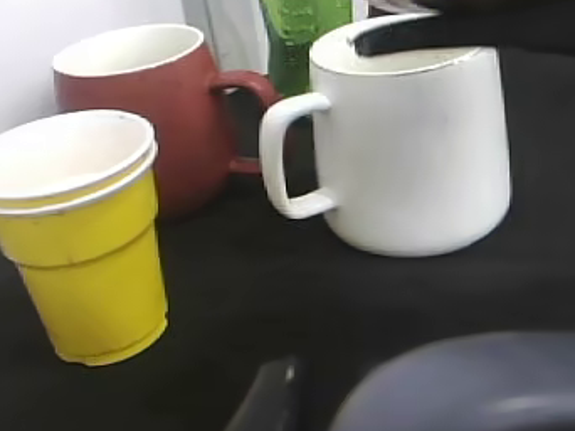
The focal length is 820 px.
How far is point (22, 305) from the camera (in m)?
0.366
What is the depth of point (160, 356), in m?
0.320
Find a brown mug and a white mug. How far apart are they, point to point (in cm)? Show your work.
Brown mug: at (153, 71), depth ≈ 39.3 cm
White mug: at (407, 125), depth ≈ 33.3 cm
Gap in the image plane ≈ 11.8 cm
Depth gap = 39.3 - 33.3 = 6.0 cm
Distance = sqrt(gap in the image plane^2 + depth gap^2) = sqrt(11.8^2 + 6.0^2) = 13.2 cm
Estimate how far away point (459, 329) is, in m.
0.309
